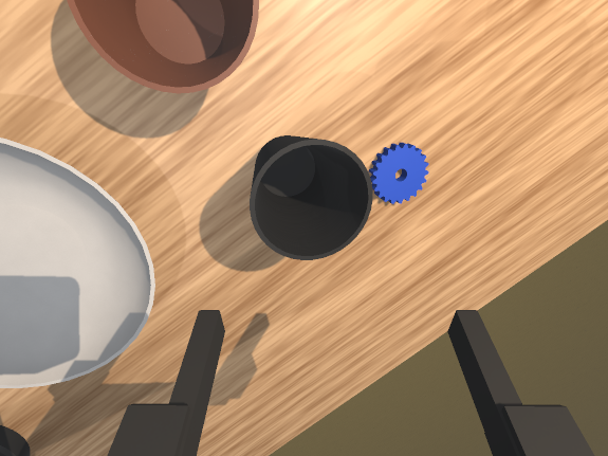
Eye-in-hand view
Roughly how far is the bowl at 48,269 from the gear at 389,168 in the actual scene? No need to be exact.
Roughly 29 centimetres.

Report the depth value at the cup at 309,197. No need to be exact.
It's 28 centimetres away.

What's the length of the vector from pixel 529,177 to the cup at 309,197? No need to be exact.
Estimated: 24 centimetres.

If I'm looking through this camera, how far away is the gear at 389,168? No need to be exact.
Roughly 30 centimetres from the viewpoint.

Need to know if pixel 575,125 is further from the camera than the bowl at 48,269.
Yep.

